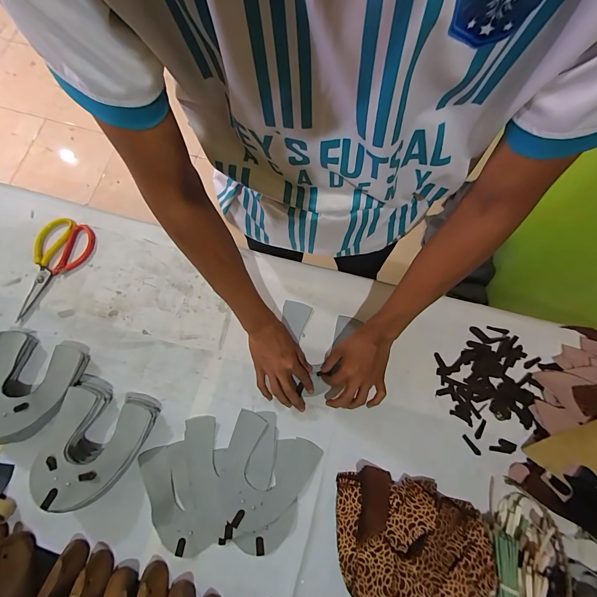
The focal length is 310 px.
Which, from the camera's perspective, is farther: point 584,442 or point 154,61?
point 584,442

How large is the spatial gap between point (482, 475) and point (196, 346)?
550 millimetres

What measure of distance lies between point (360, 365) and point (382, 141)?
1.112 ft

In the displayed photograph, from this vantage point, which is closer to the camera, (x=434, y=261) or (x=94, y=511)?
(x=434, y=261)

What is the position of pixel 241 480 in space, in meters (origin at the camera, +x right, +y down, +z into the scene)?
(-0.095, 0.305, 0.521)

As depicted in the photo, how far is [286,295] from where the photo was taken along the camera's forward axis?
608mm

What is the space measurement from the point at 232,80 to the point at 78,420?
56.0cm

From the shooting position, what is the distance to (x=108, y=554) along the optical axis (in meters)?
0.50

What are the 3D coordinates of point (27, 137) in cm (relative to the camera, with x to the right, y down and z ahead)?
(-136.6, -80.9, 156.9)

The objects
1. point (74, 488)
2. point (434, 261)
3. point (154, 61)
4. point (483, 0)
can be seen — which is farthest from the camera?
point (74, 488)

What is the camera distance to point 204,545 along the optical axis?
0.50m

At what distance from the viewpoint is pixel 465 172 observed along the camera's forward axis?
0.33 metres

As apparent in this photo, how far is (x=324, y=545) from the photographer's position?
0.51m

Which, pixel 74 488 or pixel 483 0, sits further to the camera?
pixel 74 488

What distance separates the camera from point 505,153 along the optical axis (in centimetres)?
26.0

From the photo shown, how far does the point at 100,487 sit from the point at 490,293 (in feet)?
3.83

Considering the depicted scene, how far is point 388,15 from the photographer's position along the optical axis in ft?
0.54

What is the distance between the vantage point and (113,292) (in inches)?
23.69

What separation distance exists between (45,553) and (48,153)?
174.2 cm

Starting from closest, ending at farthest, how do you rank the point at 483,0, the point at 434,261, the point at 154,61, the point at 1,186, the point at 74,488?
the point at 483,0, the point at 154,61, the point at 434,261, the point at 74,488, the point at 1,186

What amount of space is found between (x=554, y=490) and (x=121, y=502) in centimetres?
70.3

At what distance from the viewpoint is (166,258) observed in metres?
0.62

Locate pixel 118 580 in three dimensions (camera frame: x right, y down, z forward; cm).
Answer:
(-27.3, 42.6, 47.1)
